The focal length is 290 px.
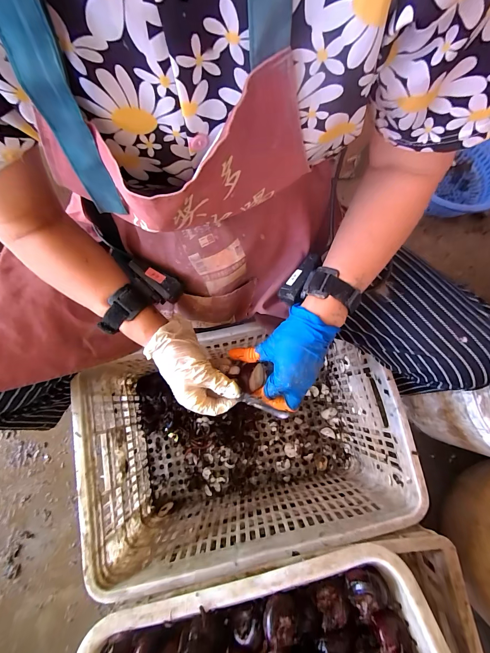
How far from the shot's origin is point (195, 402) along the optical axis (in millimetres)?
350

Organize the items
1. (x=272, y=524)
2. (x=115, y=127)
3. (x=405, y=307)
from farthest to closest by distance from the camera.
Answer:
1. (x=272, y=524)
2. (x=405, y=307)
3. (x=115, y=127)

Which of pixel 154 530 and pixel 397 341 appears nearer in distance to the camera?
pixel 397 341

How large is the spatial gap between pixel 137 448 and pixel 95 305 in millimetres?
466

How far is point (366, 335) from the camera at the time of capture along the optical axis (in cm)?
41.0

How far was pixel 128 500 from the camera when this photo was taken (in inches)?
22.65

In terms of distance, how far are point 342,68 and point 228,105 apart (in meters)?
0.074

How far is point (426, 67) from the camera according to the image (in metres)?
0.184

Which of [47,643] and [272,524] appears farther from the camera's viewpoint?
[47,643]

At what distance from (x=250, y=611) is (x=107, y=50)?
0.506 m

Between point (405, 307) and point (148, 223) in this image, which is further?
point (405, 307)

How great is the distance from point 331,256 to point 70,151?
0.860 ft

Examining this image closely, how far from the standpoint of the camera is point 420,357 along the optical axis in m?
0.379

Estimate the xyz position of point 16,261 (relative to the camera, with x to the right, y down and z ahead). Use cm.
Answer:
(-29.7, -8.5, 37.8)

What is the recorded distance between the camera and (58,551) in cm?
66.8

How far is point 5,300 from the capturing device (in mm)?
366

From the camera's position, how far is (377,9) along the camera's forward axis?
0.496 ft

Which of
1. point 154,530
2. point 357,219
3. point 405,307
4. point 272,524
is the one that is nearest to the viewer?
point 357,219

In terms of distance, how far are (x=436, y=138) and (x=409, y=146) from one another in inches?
0.83

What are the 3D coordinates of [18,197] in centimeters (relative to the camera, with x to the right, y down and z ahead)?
(-22.1, -12.6, 28.4)

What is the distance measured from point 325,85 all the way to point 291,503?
0.639 meters

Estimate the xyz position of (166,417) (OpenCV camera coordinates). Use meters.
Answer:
(-0.192, 0.221, 0.710)

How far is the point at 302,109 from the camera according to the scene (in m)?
0.205
